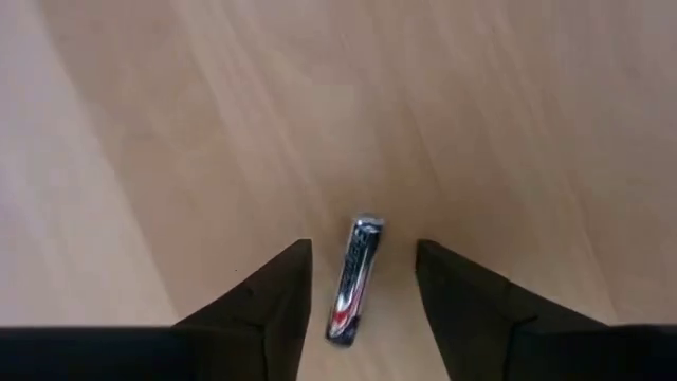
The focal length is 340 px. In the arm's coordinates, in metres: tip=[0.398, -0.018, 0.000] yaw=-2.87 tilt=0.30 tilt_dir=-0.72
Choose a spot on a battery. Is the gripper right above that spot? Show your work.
Battery: at (351, 277)
Spot straight below the gripper: (373, 254)
Error right in the picture ≈ -0.007 m
Error up in the picture ≈ -0.008 m
Picture right, in the arm's axes = (cos(yaw), sin(yaw)) = (cos(-2.87), sin(-2.87)) = (-0.963, -0.268)
Picture up, in the arm's axes = (-sin(yaw), cos(yaw)) = (0.268, -0.963)
Move = error right × picture right + error up × picture up = -0.007 × (-0.963, -0.268) + (-0.008) × (0.268, -0.963) = (0.005, 0.010) m
New position = tip + move = (0.398, -0.018) + (0.005, 0.010) = (0.403, -0.008) m
Length of the move = √(0.005² + 0.010²) = 0.011 m
Lined up (within 0.02 m)? 0.011 < 0.02, so yes
